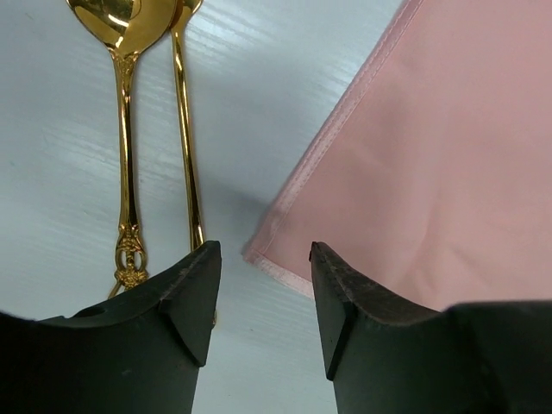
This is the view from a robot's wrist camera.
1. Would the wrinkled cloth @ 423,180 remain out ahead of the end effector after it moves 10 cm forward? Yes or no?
No.
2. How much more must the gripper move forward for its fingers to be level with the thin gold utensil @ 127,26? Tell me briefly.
The approach depth from the fingertips to the thin gold utensil @ 127,26 is about 0.052 m.
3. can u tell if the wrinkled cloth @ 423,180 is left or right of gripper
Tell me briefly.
The lateral correction needed for the wrinkled cloth @ 423,180 is to the right.
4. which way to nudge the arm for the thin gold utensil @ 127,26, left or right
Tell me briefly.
With the gripper as reference, the thin gold utensil @ 127,26 sits to the left.
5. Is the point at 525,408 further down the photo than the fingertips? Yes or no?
Yes.
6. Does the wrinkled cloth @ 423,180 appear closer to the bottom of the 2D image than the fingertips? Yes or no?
No.
